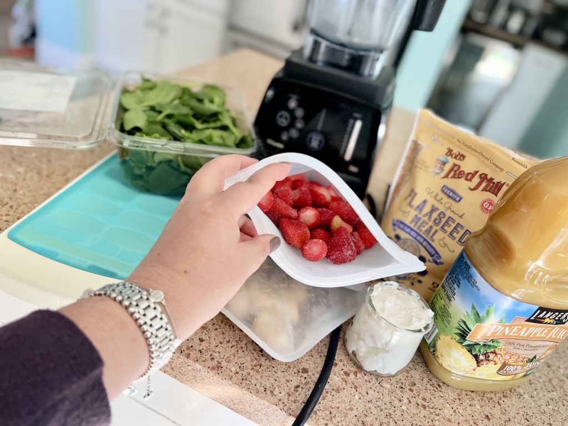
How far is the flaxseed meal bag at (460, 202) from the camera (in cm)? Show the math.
Edge pixels: (482, 137), (412, 289)
Actual size ≈ 26.3 cm
Size in pixels = √((482 − 412)² + (289 − 137)²) = 167 px
Focal length ≈ 400 px
Distance from the camera = focal length × actual size ÷ size in pixels = 400 × 26.3 ÷ 167 = 63.0 cm
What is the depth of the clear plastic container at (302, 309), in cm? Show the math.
Edge pixels: (361, 284), (291, 361)
Actual size ≈ 14.6 cm
Size in pixels = √((361 − 291)² + (361 − 284)²) = 104 px
Distance from the camera = focal length × actual size ÷ size in pixels = 400 × 14.6 ÷ 104 = 56.2 cm
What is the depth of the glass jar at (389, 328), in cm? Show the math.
Edge pixels: (410, 289), (367, 372)
Actual size ≈ 12.2 cm
Size in pixels = √((410 − 367)² + (372 − 289)²) = 93 px
Distance from the camera = focal length × actual size ÷ size in pixels = 400 × 12.2 ÷ 93 = 52.5 cm
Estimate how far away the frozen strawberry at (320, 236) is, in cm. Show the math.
Edge pixels: (310, 231), (330, 239)
Actual size ≈ 3.1 cm
Size in pixels = √((330 − 310)² + (239 − 231)²) = 22 px
Distance from the camera = focal length × actual size ÷ size in pixels = 400 × 3.1 ÷ 22 = 56.4 cm
